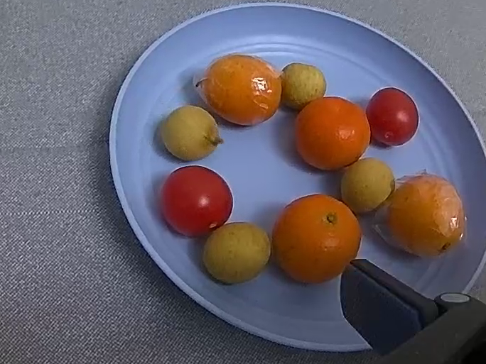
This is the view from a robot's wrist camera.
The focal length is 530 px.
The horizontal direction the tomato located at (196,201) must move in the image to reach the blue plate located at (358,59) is right.
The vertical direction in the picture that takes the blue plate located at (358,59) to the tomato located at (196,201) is down.
